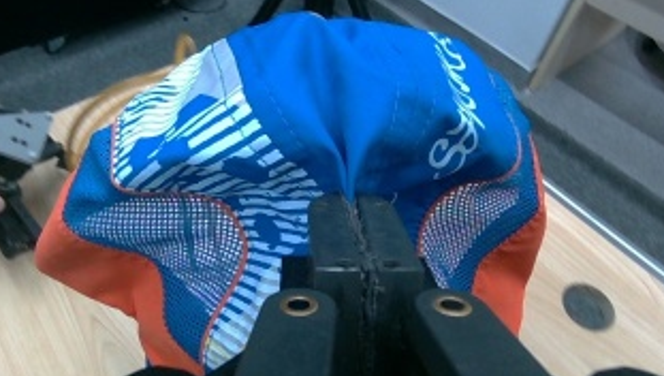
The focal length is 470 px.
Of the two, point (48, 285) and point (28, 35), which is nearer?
point (48, 285)

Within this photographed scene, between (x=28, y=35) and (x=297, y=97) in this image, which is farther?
(x=28, y=35)

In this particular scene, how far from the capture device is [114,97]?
0.558 m

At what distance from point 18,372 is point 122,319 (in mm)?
92

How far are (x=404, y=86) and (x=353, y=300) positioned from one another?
0.200 ft

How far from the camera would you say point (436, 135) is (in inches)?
4.67

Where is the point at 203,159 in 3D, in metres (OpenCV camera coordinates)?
(-0.032, -0.007, 0.114)

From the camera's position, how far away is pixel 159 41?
1.650 meters

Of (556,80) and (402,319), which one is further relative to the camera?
(556,80)

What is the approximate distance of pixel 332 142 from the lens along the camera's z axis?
0.115 metres

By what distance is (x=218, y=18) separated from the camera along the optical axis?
5.819 feet

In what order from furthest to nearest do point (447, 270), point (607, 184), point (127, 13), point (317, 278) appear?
point (127, 13) > point (607, 184) > point (447, 270) > point (317, 278)

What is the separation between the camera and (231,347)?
13.5 centimetres

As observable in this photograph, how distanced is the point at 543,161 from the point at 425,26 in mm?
703

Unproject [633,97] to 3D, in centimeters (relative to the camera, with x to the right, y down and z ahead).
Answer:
(102.5, -30.9, 164.3)

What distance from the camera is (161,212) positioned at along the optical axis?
0.130 m

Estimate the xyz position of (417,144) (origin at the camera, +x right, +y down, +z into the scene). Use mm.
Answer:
(21, -11, 119)

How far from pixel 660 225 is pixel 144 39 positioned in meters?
1.739

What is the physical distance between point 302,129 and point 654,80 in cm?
200.7

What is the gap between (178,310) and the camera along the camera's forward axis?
14.4 cm

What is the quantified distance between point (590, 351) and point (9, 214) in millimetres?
539

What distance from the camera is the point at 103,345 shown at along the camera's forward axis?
1.296 ft

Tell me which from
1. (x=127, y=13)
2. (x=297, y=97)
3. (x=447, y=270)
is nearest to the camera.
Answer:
(x=297, y=97)
